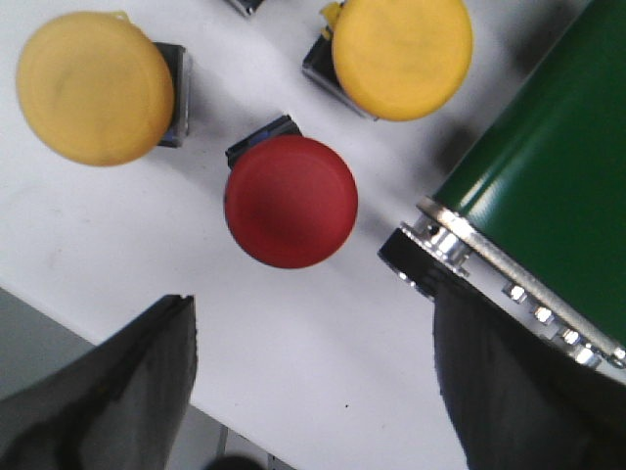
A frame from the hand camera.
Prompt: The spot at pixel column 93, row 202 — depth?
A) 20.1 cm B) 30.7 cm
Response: A)

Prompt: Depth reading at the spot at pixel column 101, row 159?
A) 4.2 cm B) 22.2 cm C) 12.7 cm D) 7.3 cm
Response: C)

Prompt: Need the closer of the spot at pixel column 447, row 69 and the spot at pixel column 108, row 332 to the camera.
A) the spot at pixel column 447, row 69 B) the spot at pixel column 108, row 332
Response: A)

